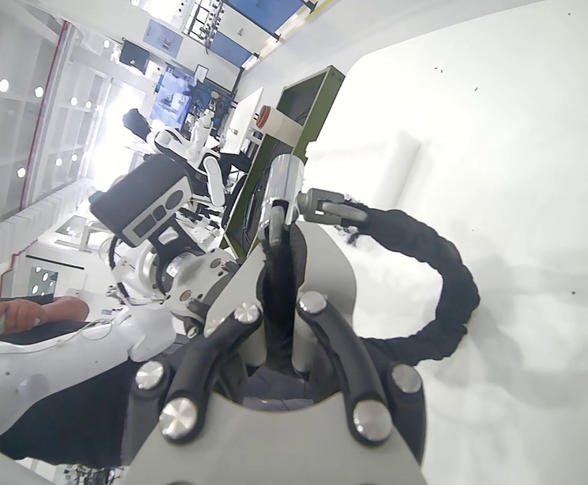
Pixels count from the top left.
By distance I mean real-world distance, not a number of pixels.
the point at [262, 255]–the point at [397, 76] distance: 51.3 cm.
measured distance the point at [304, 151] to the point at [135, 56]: 557.6 cm.
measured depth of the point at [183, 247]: 25.8 cm.
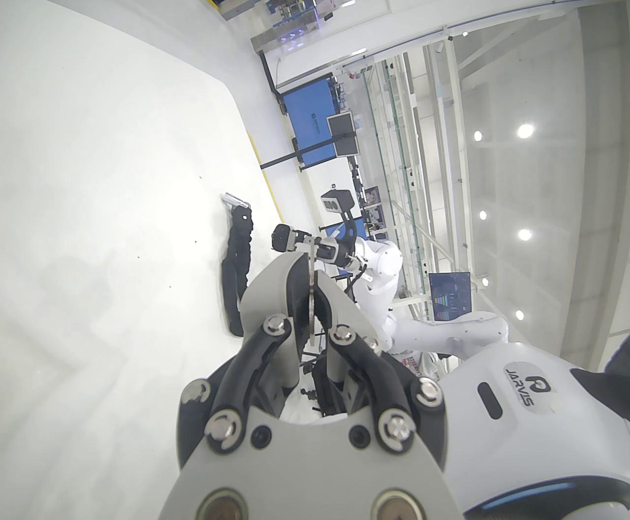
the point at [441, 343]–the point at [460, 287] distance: 385.5 cm.
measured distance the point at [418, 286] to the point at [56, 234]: 643.4 cm.
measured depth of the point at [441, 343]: 61.1 cm.
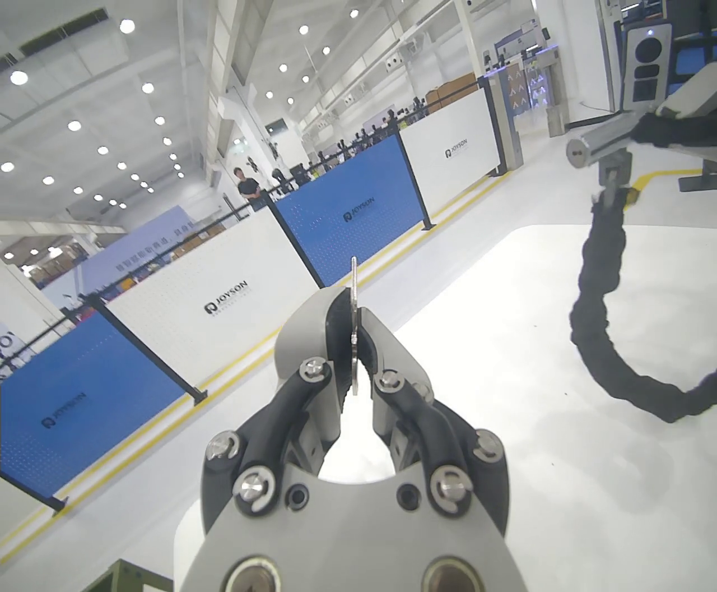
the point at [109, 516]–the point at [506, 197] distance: 435.8 cm.
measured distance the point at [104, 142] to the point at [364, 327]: 684.9 cm.
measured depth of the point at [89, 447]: 203.2 cm.
